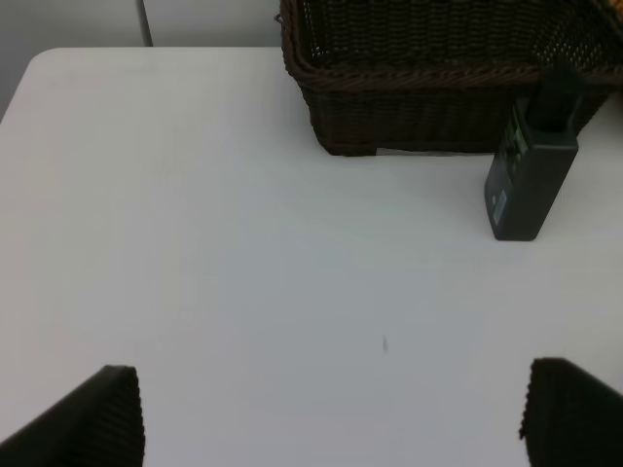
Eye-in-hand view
length the pump bottle please
Answer: Probably 5.6 inches.
